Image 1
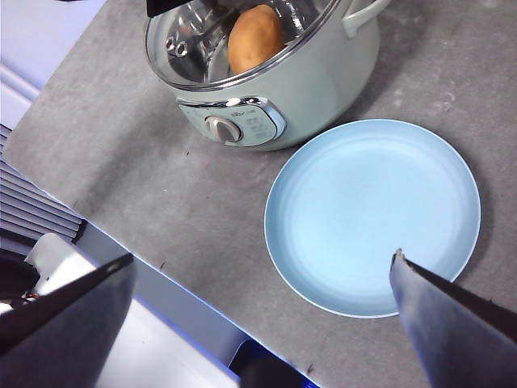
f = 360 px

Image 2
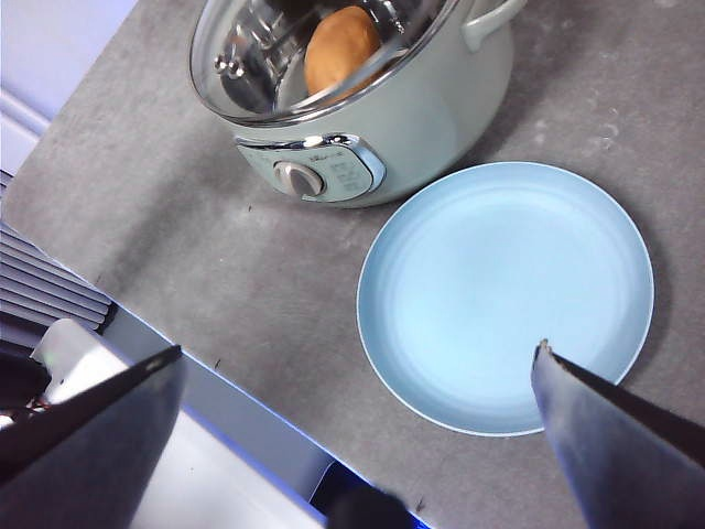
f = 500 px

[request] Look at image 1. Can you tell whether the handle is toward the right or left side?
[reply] Right.
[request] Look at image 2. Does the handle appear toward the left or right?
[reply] Right.
